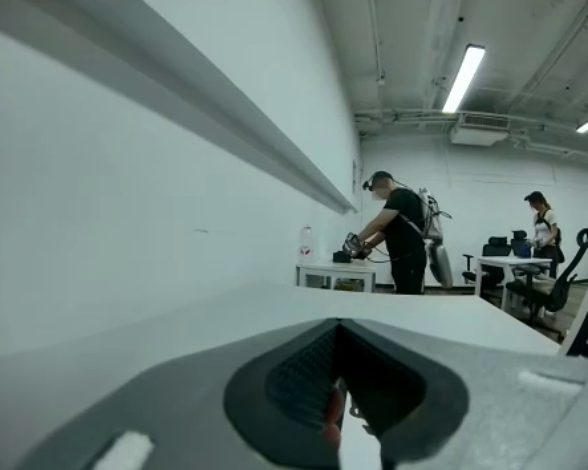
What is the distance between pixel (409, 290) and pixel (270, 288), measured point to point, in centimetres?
about 107.4 cm
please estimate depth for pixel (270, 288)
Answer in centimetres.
about 83.5 cm
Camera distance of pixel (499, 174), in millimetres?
about 2393 mm
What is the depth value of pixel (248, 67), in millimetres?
about 611 mm
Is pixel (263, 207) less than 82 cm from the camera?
no
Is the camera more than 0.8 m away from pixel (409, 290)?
yes
